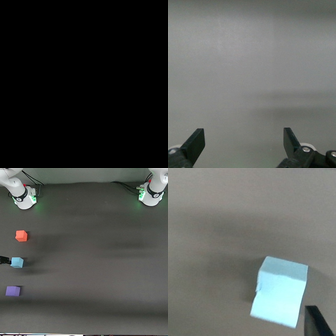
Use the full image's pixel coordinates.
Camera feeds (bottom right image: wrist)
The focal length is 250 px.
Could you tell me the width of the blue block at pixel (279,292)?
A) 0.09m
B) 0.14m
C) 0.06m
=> C
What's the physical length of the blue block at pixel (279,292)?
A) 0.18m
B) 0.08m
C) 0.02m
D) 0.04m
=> B
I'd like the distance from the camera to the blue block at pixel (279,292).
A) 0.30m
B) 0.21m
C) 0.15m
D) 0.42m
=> A
